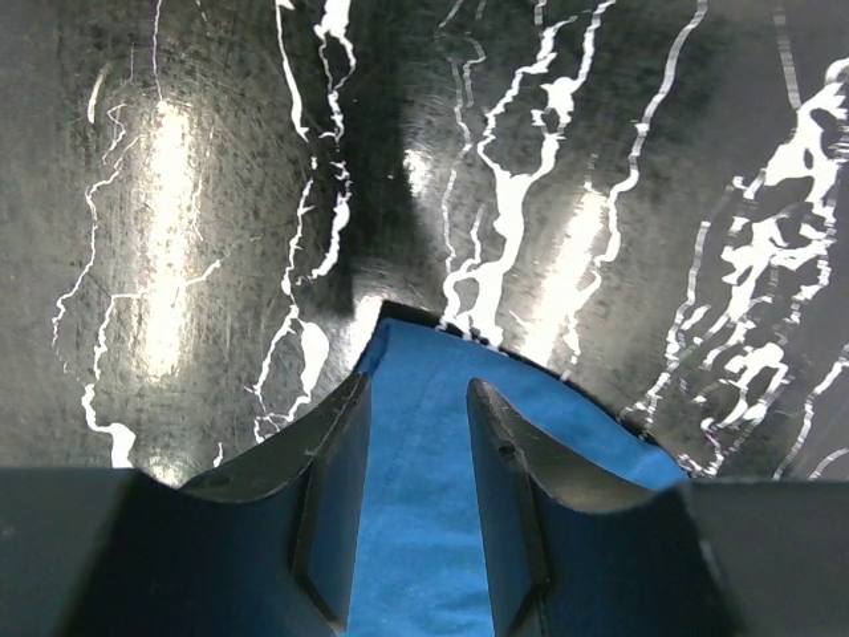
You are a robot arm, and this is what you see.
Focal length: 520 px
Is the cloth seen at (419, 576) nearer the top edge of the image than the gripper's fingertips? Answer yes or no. No.
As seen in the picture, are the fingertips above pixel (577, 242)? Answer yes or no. No.
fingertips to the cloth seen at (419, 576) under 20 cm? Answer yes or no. Yes.
